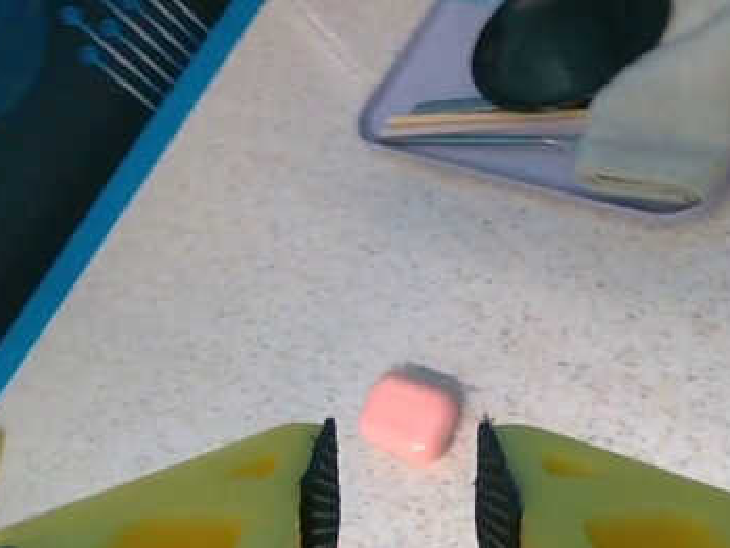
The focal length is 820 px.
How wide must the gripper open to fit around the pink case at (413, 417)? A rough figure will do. 5 centimetres
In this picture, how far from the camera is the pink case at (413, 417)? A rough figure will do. 47 centimetres
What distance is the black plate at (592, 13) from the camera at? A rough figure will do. 58 centimetres
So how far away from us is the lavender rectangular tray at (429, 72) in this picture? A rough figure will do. 66 centimetres
